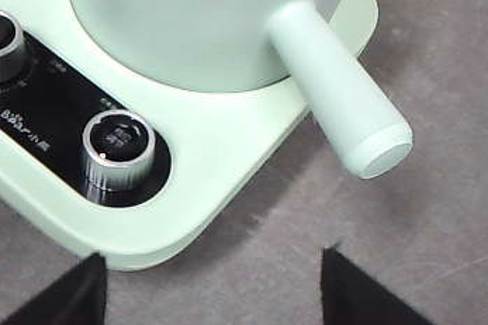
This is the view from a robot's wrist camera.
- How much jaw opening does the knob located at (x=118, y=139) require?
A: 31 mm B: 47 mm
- A
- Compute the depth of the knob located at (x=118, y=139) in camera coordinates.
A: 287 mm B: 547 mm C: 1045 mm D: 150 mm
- A
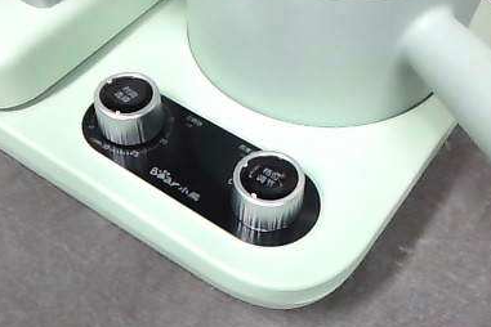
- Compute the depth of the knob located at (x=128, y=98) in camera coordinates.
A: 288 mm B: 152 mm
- A
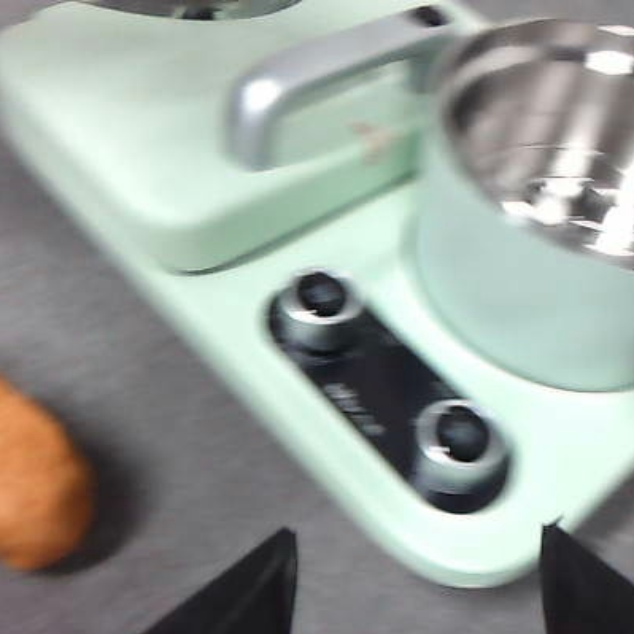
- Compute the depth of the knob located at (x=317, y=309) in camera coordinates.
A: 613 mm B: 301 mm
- B
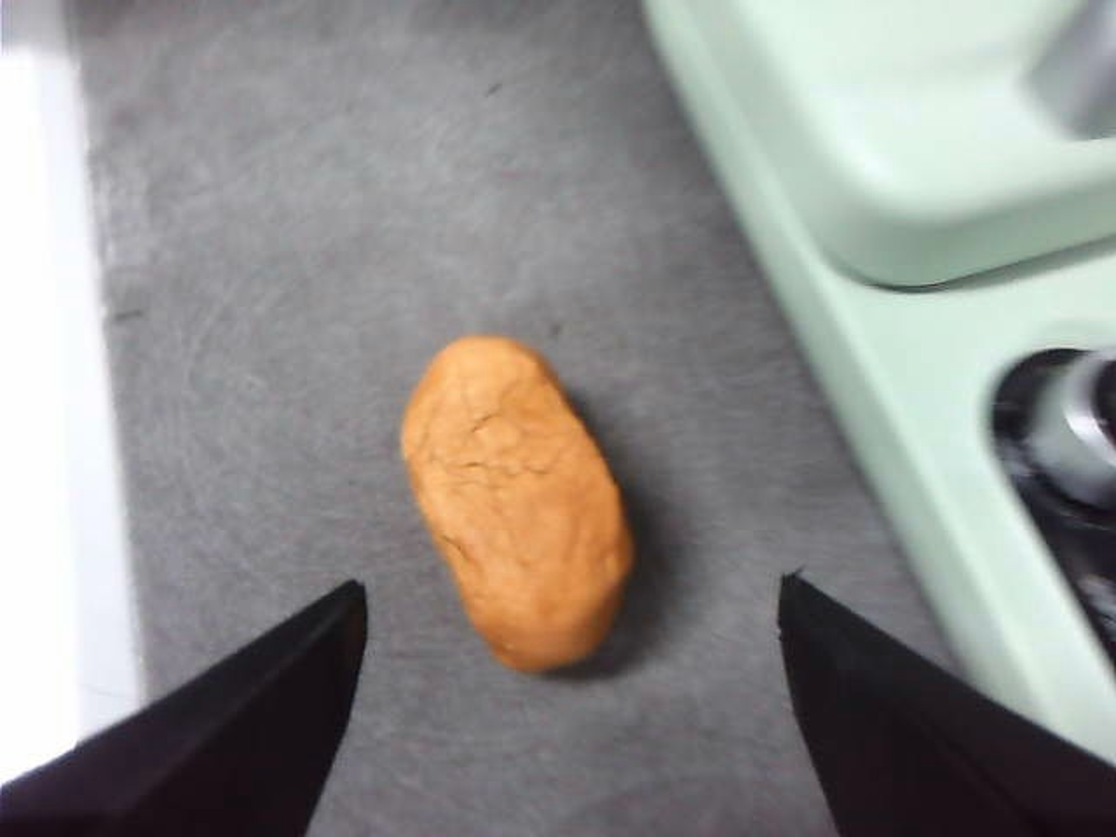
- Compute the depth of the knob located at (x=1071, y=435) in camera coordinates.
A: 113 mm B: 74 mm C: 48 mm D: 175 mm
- D
